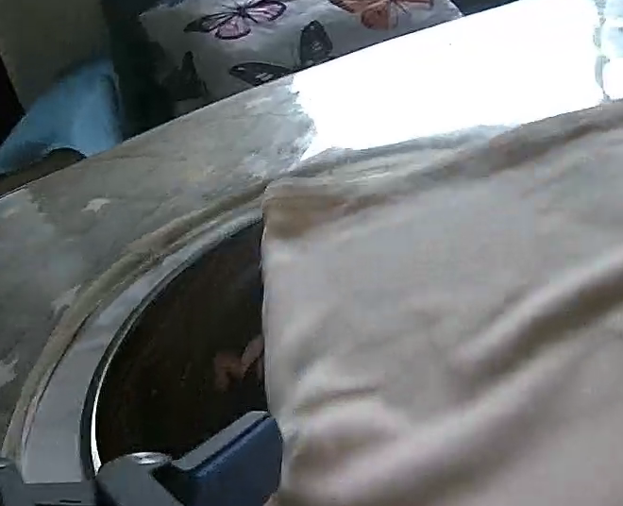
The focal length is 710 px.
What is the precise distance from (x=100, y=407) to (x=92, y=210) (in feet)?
0.697

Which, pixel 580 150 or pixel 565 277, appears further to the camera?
pixel 580 150

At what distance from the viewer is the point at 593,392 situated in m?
0.197

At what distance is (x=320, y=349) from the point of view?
0.262 metres

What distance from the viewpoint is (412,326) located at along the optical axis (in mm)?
257

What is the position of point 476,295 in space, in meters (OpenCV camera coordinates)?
(0.061, 0.016, 0.258)

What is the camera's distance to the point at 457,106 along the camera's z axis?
412 millimetres

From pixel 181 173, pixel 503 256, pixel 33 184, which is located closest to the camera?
pixel 503 256

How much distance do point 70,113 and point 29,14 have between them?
700 mm

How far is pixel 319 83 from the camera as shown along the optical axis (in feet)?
1.735

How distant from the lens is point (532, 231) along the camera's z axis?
10.97 inches

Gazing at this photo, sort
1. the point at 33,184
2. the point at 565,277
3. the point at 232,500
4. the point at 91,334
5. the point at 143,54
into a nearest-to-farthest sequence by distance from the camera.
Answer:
1. the point at 232,500
2. the point at 565,277
3. the point at 91,334
4. the point at 33,184
5. the point at 143,54

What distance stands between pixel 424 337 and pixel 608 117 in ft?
0.556

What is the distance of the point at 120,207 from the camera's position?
458mm

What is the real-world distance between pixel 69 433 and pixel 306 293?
12.0cm

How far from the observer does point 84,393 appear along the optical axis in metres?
0.302

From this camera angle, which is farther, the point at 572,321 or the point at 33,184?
the point at 33,184

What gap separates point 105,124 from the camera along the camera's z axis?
1.401 meters

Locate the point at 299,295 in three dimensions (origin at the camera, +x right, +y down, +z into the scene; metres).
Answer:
(-0.005, 0.017, 0.296)

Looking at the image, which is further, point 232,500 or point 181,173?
point 181,173

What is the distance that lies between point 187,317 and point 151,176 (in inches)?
7.47

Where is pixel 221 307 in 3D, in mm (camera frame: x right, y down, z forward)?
(-42, 24, 320)

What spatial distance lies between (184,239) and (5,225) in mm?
221
